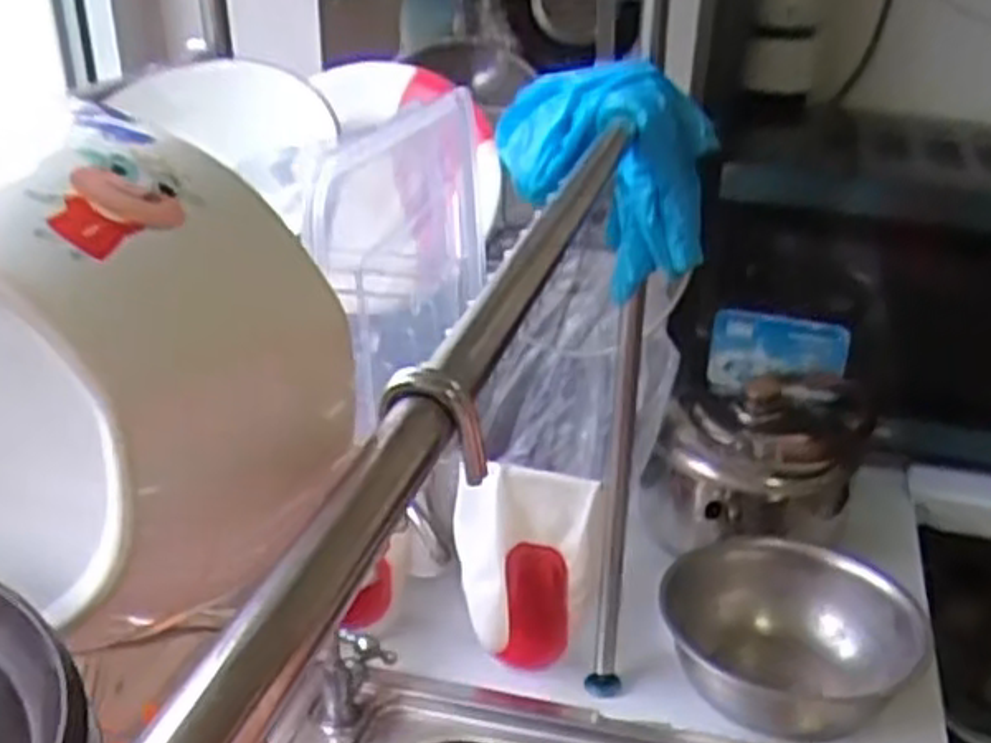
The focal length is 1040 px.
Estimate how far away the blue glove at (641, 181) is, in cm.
54.1
